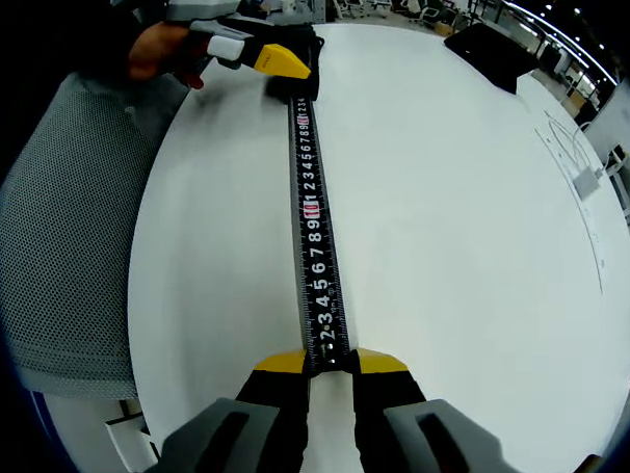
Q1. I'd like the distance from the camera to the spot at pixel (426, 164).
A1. Close to 16.9 cm.

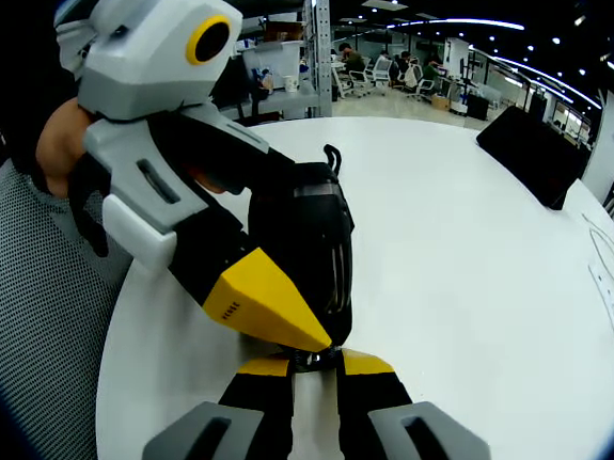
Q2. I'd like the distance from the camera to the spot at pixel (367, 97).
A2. Close to 369.1 cm.

